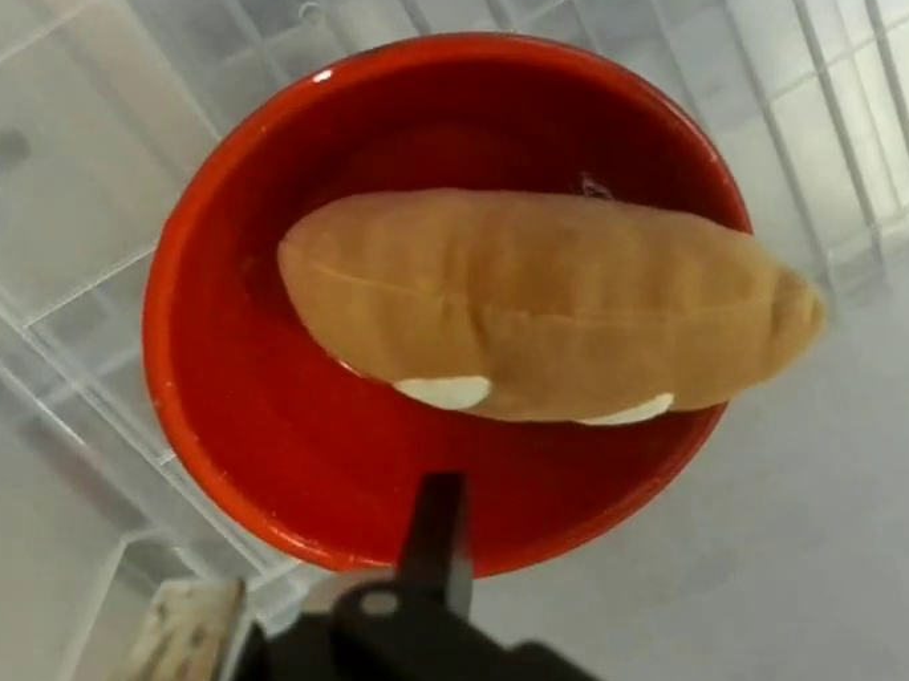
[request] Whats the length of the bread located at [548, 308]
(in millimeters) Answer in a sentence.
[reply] In the real world, the longest dimension of the bread located at [548, 308] is about 138 millimeters.
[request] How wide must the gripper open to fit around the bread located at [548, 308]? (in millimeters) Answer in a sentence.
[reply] The real width of the bread located at [548, 308] is roughly 55 millimeters.
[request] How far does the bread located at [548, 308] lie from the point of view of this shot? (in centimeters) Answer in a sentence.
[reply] The bread located at [548, 308] appears at a camera distance of 22.7 centimeters.
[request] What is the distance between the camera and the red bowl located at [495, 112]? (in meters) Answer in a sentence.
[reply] Relative to the camera, the red bowl located at [495, 112] sits at a depth of 0.254 meters.
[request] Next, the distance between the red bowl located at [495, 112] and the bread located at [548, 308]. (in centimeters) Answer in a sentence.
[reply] As the crow flies, the red bowl located at [495, 112] to the bread located at [548, 308] is 6.2 centimeters.
